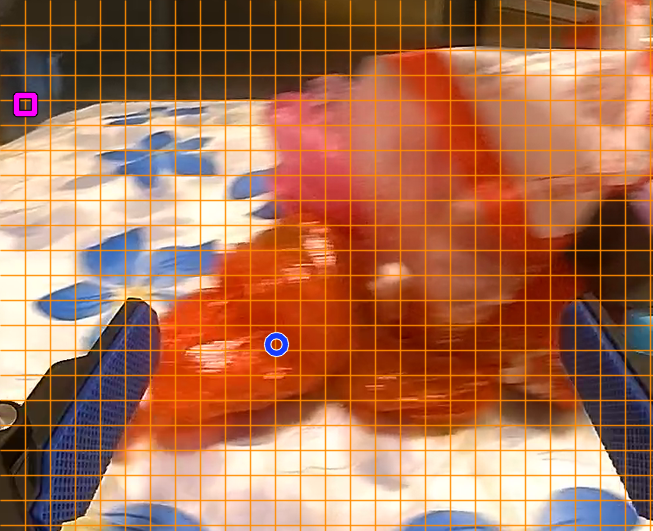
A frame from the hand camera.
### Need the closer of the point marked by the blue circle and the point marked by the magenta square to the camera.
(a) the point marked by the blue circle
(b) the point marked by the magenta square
a

